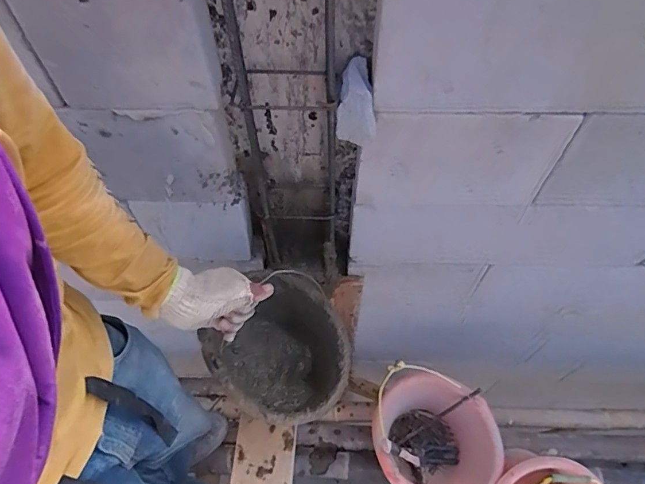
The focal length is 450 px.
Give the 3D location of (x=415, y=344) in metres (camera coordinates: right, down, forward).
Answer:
(0.270, 0.299, 1.313)

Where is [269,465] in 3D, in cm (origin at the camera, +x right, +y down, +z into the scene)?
(-9.1, 38.9, 78.0)

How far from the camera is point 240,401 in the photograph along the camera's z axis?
2.149ft

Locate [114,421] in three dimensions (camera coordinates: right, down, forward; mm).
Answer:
(-258, 222, 557)

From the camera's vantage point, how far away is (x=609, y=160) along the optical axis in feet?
2.20

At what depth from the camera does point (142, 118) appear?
2.064 ft

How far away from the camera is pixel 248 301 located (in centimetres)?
56.7

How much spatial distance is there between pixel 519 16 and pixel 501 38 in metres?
0.03

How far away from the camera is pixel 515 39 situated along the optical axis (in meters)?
0.52

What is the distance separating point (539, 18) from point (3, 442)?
57.9cm

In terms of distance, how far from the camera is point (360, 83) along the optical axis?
0.59 m

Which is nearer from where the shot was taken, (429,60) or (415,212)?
(429,60)

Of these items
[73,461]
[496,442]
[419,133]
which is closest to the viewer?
[73,461]

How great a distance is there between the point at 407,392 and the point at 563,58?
83.6cm

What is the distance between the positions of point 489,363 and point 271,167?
3.201ft

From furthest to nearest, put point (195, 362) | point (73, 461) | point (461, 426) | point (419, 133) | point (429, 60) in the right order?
point (195, 362)
point (461, 426)
point (419, 133)
point (429, 60)
point (73, 461)

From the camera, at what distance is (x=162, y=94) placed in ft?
1.95

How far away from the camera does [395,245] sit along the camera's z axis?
2.871 ft

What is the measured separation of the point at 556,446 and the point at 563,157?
0.84 m

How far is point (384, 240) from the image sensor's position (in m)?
0.86

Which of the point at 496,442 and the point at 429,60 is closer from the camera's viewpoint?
the point at 429,60

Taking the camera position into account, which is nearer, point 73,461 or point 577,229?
point 73,461

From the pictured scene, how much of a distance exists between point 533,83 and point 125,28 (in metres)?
0.49
